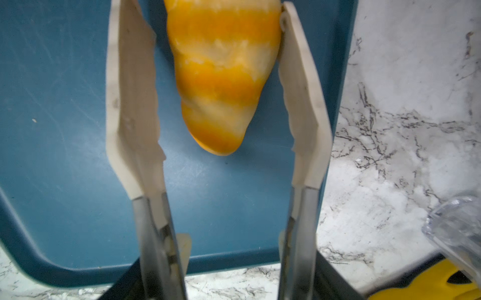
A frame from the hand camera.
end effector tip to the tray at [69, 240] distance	16 cm
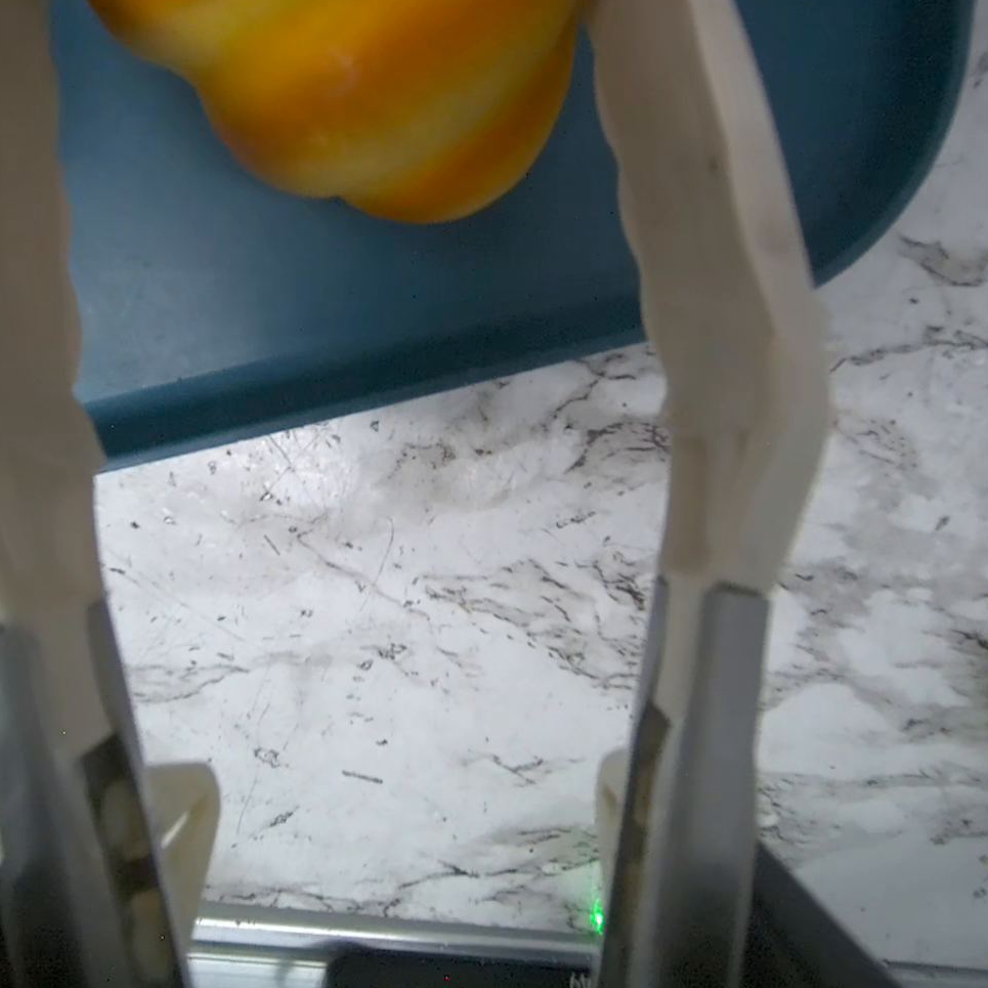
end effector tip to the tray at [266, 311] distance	8 cm
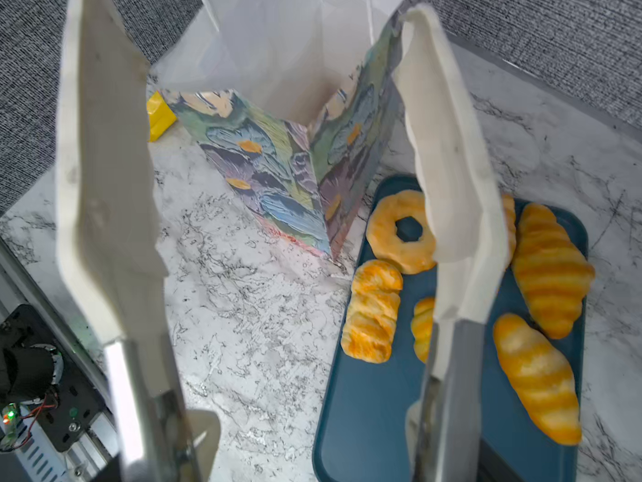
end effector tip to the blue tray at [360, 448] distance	32 cm
